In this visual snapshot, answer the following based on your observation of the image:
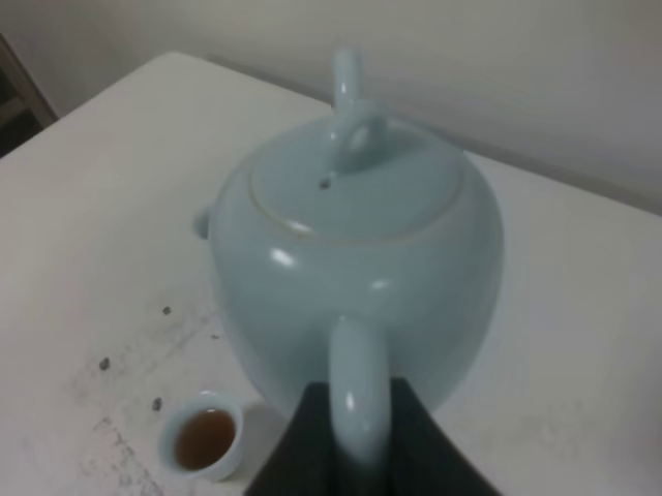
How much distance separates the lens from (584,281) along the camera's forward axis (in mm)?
450

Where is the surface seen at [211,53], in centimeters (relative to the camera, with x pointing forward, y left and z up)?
(84.2, 15.9, 26.7)

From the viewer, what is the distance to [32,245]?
2.163ft

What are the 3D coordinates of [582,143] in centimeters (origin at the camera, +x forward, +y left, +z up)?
(52.9, -21.2, 9.1)

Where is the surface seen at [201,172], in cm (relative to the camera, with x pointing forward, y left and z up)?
(67.2, 13.9, 8.6)

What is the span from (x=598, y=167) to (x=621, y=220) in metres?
0.07

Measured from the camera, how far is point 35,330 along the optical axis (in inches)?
22.12

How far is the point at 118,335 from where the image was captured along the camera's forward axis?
1.733ft

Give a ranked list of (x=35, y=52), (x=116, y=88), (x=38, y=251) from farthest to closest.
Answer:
(x=35, y=52)
(x=116, y=88)
(x=38, y=251)

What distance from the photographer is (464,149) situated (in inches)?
24.77

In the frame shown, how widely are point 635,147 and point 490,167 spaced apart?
0.12 metres

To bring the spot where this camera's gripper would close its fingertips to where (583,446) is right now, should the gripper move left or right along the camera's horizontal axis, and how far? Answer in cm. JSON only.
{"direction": "right", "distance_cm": 4.2}

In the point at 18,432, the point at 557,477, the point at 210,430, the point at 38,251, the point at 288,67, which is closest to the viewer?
the point at 557,477

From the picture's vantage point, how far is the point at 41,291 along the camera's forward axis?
1.966 ft

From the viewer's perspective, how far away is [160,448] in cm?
39.0

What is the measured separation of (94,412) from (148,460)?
357 mm

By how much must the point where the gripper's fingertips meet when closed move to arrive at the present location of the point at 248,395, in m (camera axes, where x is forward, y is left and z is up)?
(0.329, 0.063, -0.073)

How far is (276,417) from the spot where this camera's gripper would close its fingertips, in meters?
0.32

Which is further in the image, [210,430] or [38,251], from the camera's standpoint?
[38,251]

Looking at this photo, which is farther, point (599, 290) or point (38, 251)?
point (38, 251)

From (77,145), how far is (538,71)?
561 millimetres

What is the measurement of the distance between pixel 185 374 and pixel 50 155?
1.477ft

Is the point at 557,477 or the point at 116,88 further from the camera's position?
the point at 116,88

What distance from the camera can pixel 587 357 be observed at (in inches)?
16.07

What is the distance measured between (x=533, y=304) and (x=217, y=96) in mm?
499

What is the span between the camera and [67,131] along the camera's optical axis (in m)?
0.82

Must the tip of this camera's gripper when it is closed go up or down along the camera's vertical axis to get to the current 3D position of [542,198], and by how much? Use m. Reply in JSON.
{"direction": "up", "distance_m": 0.074}
